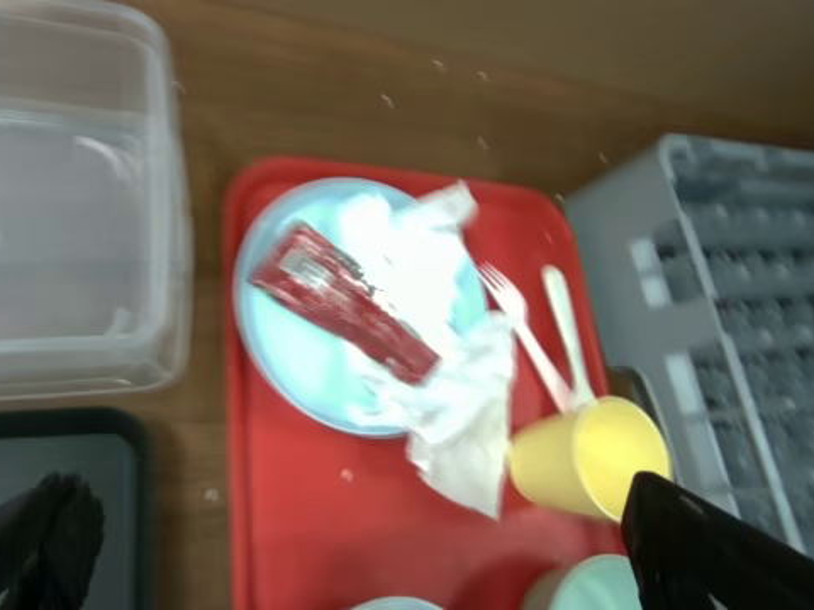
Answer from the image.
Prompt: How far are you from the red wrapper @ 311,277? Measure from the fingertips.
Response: Close to 27.8 centimetres.

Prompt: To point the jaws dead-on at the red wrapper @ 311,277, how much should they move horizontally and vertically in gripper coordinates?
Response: Go 3.4 centimetres to the left and 7.1 centimetres down.

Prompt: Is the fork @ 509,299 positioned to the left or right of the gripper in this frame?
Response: From what I can see, right.

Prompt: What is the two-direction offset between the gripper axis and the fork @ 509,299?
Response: In the gripper's frame, pointing the fingers straight at the fork @ 509,299 calls for a shift of 11.7 centimetres to the right and 11.4 centimetres down.

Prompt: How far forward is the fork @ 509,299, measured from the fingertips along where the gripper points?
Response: 32.5 centimetres more.

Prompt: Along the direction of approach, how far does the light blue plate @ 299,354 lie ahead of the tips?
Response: Something like 24.4 centimetres.

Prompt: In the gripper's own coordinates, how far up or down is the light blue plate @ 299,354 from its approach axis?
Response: Move 11.8 centimetres down.

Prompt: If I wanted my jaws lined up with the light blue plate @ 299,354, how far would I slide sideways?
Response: 4.2 centimetres to the left, approximately.

